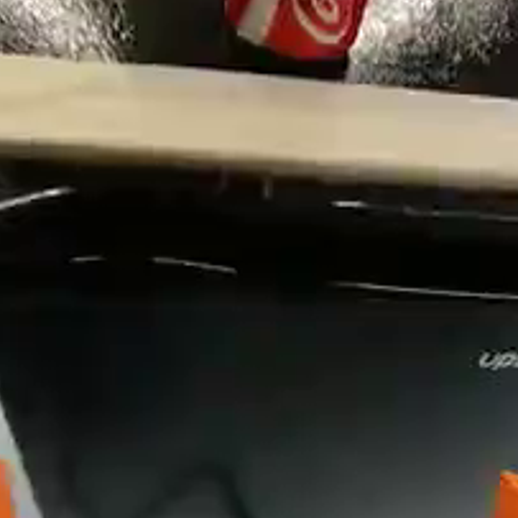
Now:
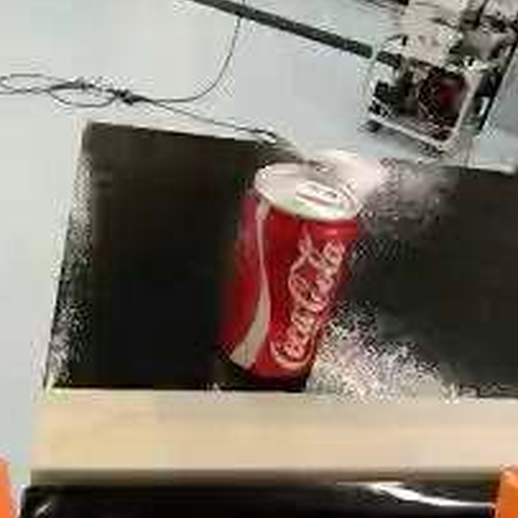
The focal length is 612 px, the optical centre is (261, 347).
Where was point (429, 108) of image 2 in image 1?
out of view
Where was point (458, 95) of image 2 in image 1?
out of view
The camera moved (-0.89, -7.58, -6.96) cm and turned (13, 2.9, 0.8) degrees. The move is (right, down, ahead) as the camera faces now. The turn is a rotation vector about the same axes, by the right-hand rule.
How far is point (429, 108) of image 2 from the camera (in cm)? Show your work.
Same point in image 1: out of view, so can't triangulate
Depth by eye ~ 288.6 cm
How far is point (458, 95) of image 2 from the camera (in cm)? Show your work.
Same point in image 1: out of view, so can't triangulate
Depth by eye ~ 281.2 cm
